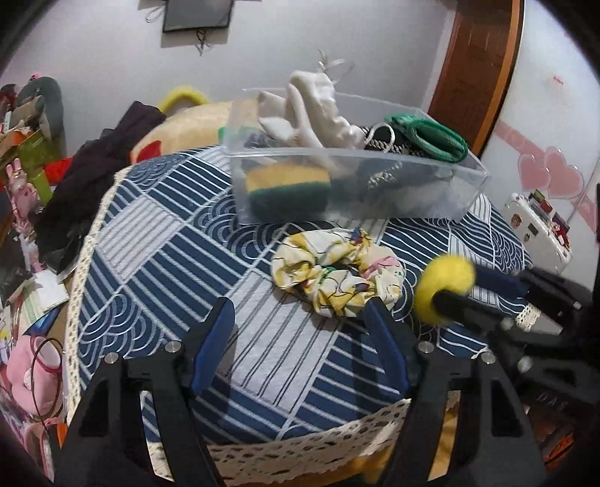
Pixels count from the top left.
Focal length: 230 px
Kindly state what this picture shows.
The picture shows black grippers reaching over a cloth-covered table that holds household items in a domestic room.
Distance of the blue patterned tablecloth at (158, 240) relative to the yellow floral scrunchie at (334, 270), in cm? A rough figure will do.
14
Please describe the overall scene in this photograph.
A table covered with a patterned cloth stands in a cluttered room, with a clear plastic container of assorted items and a floral fabric ring on top. Black gripper parts extend into the foreground, and a yellow rounded object is held at the right. Piles of belongings lie to the left, while a brown door and a wall with pink heart decorations are visible in the background.
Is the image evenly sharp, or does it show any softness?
The image is somewhat soft and grainy, although the main objects remain recognizable.
